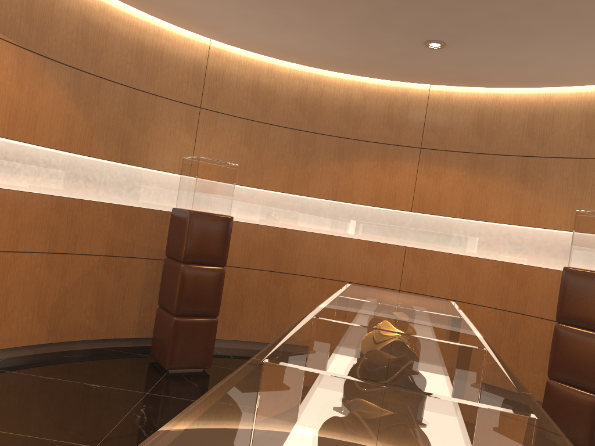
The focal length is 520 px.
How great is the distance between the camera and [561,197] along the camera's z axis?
5.27 metres

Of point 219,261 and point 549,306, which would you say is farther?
point 549,306

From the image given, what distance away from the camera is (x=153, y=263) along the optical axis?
5373 millimetres

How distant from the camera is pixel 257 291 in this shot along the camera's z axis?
5914 millimetres

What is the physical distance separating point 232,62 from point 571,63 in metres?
3.36

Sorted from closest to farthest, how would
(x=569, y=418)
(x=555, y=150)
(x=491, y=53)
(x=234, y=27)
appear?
(x=569, y=418)
(x=491, y=53)
(x=234, y=27)
(x=555, y=150)

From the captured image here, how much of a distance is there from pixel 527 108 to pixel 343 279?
2.76 metres

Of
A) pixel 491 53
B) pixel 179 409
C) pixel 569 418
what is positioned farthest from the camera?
pixel 491 53

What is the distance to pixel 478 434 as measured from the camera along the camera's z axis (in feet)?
2.75

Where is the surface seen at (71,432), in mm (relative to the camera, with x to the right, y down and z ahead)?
(-1431, 1328, 3257)

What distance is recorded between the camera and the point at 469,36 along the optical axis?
4382 mm

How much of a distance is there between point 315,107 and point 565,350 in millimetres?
3575

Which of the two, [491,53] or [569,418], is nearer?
[569,418]

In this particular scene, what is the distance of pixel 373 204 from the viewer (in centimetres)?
602

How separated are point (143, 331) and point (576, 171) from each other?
4.72 m

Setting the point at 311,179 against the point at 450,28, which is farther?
the point at 311,179

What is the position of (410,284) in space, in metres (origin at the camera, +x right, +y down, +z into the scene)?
(1.30, 0.70, 5.92)

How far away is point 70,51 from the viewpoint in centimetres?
453

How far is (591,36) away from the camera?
4034mm

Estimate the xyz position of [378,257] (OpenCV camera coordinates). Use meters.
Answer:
(0.94, 0.40, 6.00)

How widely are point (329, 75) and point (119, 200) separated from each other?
109 inches

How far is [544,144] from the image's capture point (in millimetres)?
5419

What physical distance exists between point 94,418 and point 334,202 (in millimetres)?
3489
